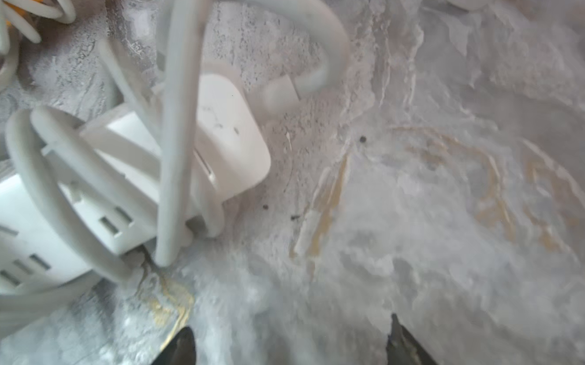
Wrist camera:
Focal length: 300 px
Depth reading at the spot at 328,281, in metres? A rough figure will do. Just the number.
0.12

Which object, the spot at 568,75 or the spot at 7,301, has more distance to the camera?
spot at 568,75

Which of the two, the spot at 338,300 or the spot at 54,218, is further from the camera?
spot at 338,300

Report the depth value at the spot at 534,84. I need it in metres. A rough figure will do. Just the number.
0.13

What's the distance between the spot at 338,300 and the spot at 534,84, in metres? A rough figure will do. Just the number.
0.13

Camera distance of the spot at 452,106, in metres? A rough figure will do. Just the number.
0.14

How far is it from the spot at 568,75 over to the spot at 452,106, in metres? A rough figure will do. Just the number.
0.05

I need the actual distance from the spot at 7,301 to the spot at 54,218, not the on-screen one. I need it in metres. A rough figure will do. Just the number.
0.04

